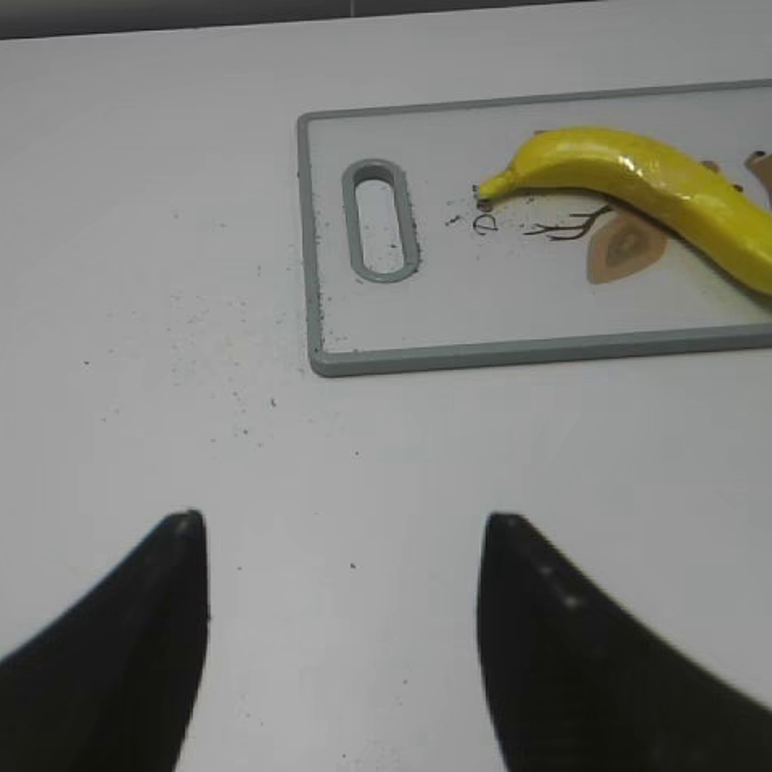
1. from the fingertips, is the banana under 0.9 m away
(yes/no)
yes
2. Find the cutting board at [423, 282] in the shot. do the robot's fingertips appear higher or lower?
lower
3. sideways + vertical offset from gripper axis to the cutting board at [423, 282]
right 0.05 m; down 0.04 m
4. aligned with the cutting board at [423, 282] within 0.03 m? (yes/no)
no
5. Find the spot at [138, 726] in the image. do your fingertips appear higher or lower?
higher
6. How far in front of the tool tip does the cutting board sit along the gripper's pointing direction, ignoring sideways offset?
0.34 m
